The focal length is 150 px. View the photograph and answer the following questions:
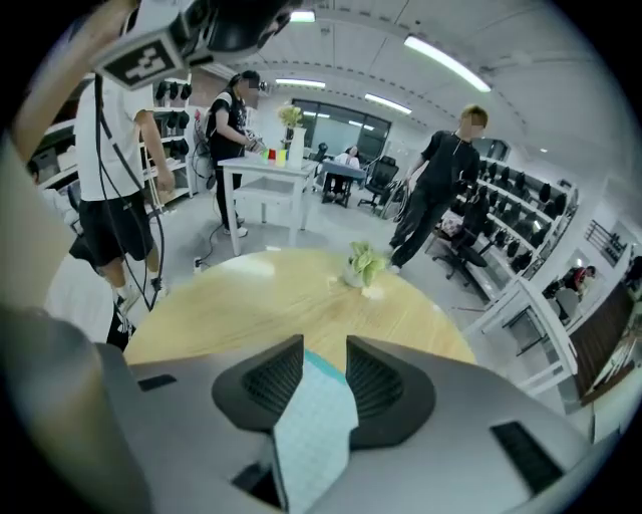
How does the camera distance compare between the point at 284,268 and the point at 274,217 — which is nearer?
the point at 284,268

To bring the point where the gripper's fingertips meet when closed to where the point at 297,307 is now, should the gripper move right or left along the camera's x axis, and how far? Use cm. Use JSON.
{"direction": "left", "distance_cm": 3.6}

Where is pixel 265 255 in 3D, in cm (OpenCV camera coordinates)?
(-12.4, -1.2, 31.0)

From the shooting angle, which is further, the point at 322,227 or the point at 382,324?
the point at 322,227

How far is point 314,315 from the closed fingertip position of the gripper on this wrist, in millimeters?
133

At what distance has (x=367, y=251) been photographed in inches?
10.28

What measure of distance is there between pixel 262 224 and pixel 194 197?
1641mm

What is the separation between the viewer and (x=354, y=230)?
7.335 ft

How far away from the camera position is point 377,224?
8.658 feet

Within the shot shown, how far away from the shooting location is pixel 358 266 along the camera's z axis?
0.801 ft

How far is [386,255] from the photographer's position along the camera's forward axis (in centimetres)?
190.8

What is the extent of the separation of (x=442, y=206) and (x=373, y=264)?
1359 mm

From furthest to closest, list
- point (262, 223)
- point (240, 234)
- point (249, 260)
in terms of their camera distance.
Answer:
point (262, 223), point (240, 234), point (249, 260)

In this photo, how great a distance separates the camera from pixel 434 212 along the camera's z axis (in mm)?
1146

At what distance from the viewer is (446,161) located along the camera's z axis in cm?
87.7

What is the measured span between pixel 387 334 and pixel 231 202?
3.962ft

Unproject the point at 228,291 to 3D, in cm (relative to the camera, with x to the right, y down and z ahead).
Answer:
(-16.1, 5.1, 22.8)

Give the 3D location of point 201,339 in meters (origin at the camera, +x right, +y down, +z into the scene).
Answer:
(-0.169, 0.108, 0.161)

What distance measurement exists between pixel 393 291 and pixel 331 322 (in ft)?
0.522

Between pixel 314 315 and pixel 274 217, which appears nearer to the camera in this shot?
pixel 314 315

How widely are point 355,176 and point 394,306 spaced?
2603 millimetres

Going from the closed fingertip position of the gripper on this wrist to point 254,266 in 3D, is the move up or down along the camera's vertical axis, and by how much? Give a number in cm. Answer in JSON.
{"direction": "up", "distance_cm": 4.3}

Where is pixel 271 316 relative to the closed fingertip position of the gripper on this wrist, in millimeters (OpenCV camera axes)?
(-73, 32, 111)

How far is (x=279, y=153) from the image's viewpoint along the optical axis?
3.351 feet

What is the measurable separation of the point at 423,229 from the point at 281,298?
149.5 centimetres

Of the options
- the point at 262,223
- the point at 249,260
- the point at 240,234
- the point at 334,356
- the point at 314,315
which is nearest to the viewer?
the point at 334,356

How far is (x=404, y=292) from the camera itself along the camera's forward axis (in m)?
0.309
